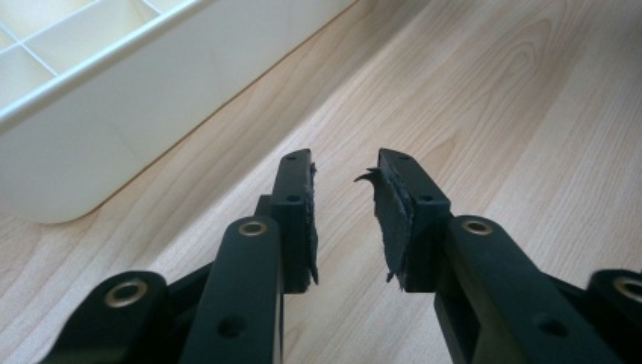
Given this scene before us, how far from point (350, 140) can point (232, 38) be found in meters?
0.086

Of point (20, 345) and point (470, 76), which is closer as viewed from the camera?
point (20, 345)

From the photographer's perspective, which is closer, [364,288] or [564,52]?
[364,288]

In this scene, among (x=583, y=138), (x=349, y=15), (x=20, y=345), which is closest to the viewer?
(x=20, y=345)

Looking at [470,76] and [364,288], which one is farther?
[470,76]

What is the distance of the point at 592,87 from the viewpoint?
0.770ft

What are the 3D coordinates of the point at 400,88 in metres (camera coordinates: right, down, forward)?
(0.053, -0.063, 0.221)

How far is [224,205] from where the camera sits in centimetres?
17.6

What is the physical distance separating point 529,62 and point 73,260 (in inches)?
12.29

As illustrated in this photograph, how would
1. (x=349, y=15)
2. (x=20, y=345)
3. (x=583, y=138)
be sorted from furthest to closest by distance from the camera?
(x=349, y=15)
(x=583, y=138)
(x=20, y=345)

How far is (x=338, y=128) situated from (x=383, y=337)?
0.388 feet

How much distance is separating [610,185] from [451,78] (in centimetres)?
11.8

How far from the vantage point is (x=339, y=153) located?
0.195 meters

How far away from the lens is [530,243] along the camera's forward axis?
0.180m

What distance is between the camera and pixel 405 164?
0.097 metres

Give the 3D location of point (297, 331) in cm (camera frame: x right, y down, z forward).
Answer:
(-1.1, 6.9, 15.2)

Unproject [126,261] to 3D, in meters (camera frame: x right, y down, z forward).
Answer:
(-0.095, 0.039, 0.159)

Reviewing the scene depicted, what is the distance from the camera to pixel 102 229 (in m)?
0.165

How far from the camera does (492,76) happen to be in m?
0.232

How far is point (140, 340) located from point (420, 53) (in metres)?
0.241

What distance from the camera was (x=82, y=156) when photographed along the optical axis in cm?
13.8

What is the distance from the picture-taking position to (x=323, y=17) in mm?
228

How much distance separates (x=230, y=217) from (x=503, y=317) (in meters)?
0.144
